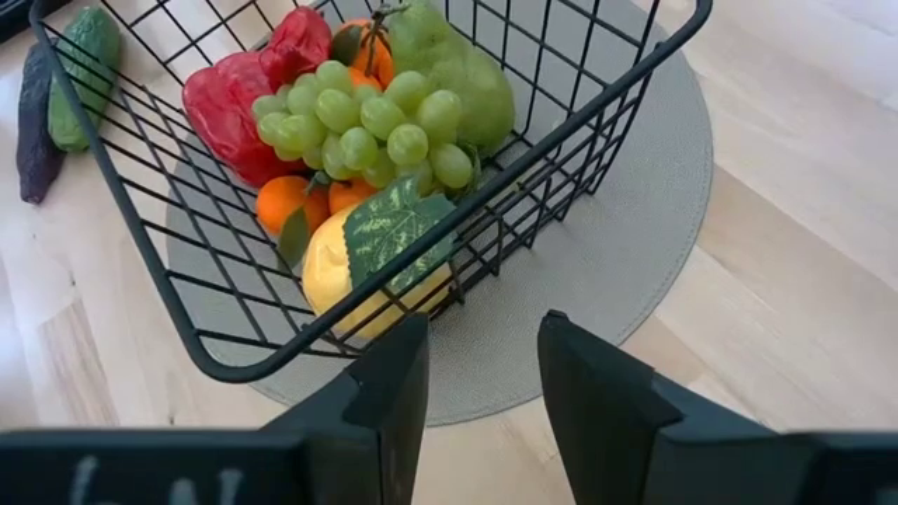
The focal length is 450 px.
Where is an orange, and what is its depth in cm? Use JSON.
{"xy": [282, 197], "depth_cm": 26.1}
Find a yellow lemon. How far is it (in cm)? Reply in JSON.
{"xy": [326, 267], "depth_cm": 20.3}
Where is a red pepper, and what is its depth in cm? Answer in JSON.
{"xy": [222, 89], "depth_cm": 27.2}
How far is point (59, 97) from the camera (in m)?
0.37
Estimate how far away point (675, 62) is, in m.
0.30
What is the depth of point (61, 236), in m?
0.35
